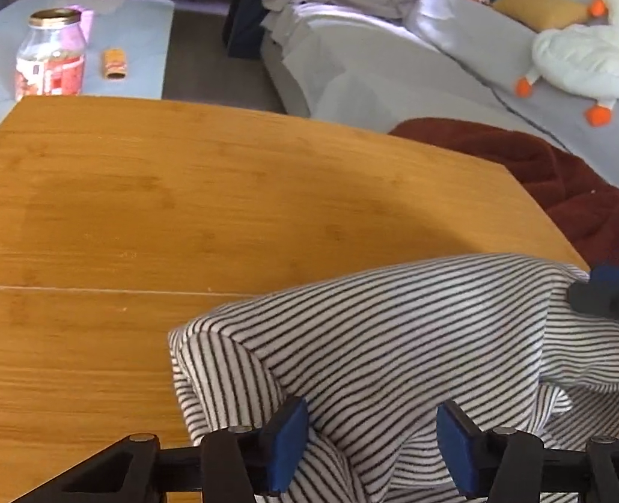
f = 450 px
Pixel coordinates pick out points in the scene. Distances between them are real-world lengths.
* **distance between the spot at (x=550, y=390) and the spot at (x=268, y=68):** 208.0 cm
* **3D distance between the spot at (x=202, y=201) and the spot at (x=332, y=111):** 91.7 cm
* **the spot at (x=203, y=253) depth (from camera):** 27.3 cm
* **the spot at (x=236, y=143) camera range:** 39.0 cm
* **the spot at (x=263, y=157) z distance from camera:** 38.6 cm
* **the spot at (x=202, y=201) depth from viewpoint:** 31.2 cm
